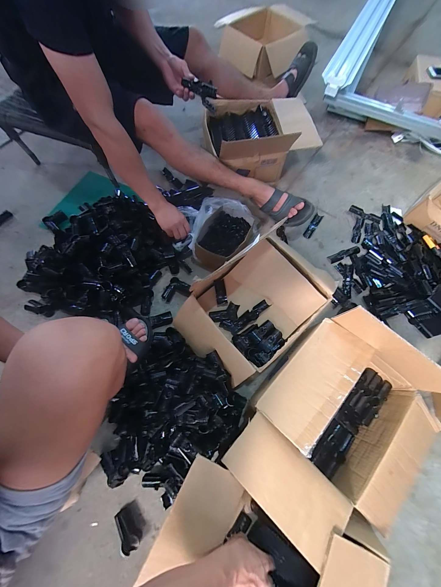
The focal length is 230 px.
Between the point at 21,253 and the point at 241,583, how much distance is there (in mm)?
1072

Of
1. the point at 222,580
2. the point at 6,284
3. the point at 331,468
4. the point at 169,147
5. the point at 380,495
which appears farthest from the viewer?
the point at 6,284

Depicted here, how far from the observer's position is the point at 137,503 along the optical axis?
576 mm

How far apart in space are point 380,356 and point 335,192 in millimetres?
731

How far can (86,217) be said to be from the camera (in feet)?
2.40

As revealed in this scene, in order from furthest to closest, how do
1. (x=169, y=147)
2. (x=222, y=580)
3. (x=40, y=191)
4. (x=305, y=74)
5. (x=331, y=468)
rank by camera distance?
(x=305, y=74)
(x=40, y=191)
(x=169, y=147)
(x=331, y=468)
(x=222, y=580)

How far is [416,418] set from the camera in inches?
21.59

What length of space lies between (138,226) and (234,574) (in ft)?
2.86

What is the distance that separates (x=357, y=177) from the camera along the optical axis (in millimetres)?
1036

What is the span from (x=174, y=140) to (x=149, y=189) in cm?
16.3

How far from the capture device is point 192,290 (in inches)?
25.60

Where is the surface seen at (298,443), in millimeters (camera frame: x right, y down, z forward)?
(166, 319, 485)

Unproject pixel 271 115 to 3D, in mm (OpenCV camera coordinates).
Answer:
(223, -773, 993)

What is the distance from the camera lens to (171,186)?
3.203 ft

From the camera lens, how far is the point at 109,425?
0.63 metres

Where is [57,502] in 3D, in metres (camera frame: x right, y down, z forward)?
(-0.263, 0.338, 0.370)

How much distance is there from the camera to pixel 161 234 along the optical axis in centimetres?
82.0

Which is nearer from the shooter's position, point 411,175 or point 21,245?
point 21,245

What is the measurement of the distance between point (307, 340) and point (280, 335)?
78mm

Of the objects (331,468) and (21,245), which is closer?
(331,468)

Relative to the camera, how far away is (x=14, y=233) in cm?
84.0

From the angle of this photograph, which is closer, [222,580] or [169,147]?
[222,580]

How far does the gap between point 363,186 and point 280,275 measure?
695 millimetres
